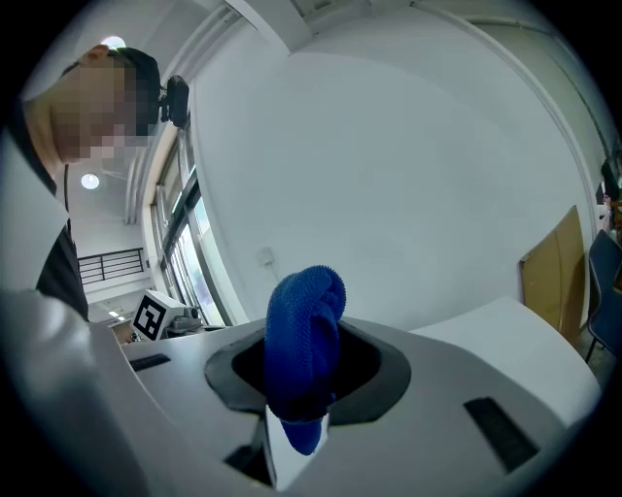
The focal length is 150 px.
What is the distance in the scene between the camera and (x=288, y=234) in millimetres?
686

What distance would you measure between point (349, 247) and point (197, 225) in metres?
2.053

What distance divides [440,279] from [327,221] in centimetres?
50.2

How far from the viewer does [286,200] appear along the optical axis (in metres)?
0.668

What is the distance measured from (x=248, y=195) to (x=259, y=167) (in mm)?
168

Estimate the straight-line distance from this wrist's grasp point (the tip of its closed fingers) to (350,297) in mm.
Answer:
546

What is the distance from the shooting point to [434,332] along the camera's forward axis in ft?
1.069

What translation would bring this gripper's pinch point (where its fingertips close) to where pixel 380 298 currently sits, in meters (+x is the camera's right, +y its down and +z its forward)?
(0.285, 0.160, 0.439)

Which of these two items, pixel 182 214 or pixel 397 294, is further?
pixel 182 214

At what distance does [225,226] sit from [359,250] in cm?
81.9

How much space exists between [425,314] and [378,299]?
0.680 ft

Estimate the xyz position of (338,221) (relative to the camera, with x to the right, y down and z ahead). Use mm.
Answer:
(109, -98, 582)

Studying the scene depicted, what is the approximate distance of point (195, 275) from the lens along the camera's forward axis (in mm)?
1824

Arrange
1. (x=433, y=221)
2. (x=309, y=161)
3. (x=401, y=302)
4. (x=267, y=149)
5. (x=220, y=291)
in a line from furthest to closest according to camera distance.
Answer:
(x=220, y=291) > (x=267, y=149) > (x=309, y=161) > (x=401, y=302) > (x=433, y=221)

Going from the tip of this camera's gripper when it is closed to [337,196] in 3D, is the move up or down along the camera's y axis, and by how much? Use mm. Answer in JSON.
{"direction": "up", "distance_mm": 252}

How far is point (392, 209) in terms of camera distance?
0.493 meters

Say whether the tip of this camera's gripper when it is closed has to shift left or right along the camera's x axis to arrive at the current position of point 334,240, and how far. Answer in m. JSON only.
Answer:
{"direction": "right", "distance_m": 0.102}

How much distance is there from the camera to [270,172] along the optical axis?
0.688 meters

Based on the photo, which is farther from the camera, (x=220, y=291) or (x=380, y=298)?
(x=220, y=291)

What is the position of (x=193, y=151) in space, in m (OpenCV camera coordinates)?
(-1.096, -0.879, 1.011)

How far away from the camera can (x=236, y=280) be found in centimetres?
87.5

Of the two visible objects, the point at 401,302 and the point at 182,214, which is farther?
the point at 182,214

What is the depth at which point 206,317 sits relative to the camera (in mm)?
1912

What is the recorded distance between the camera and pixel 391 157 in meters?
0.466

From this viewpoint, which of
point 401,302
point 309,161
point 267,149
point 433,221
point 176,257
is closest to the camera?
point 433,221

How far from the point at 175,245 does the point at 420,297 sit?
3259 millimetres

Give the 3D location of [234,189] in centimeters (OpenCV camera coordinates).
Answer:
(-47.0, -34.4, 80.8)
